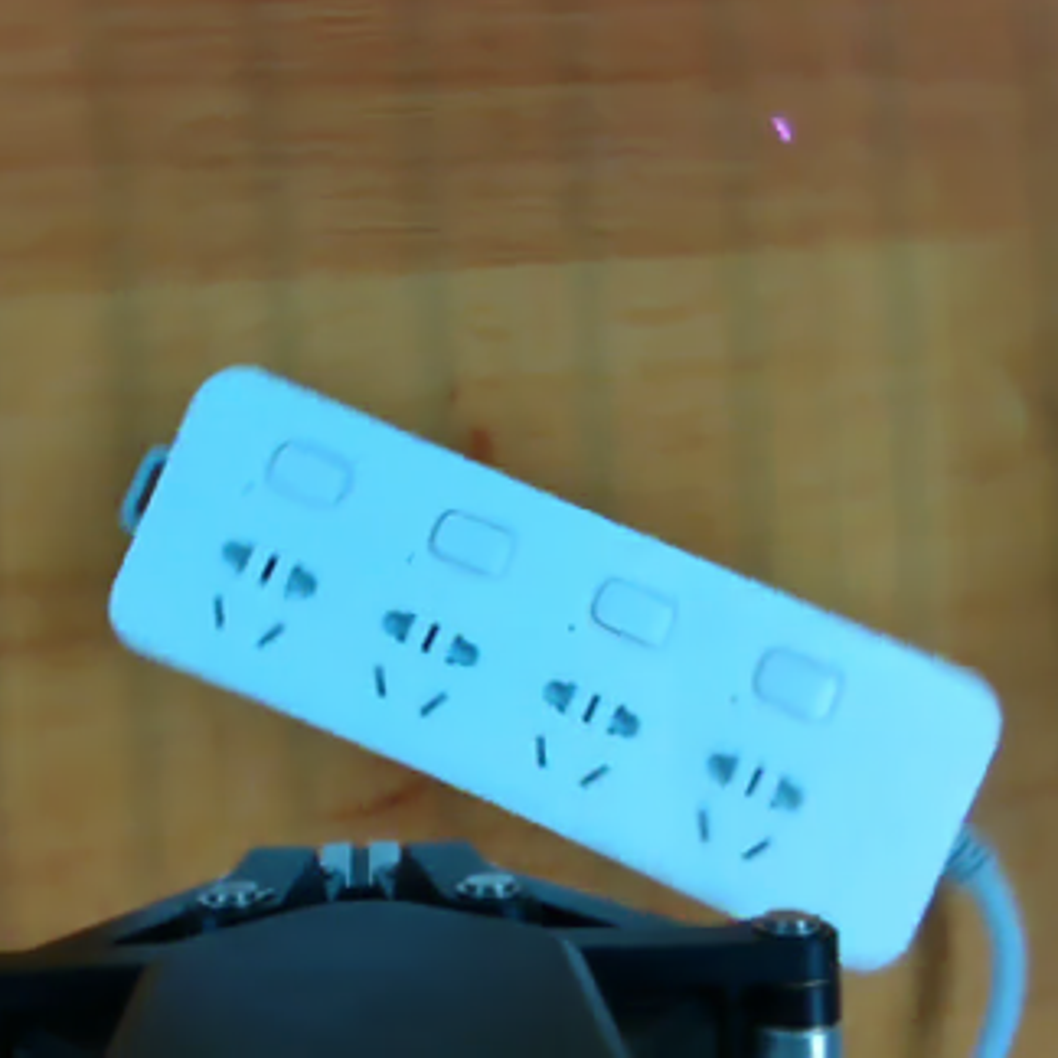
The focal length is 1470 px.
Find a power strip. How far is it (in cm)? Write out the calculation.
Location: (560, 664)
Opposite edges: (486, 799), (606, 520)
Span in pixels = √((606 - 486)² + (799 - 520)²) = 304 px
Physical span ≈ 7.3 cm
Depth = focal length · physical span / span in pixels = 1470 · 7.3 / 304 = 35.3 cm
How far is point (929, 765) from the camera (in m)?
0.352
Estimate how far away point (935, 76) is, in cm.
38.3
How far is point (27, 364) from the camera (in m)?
0.383
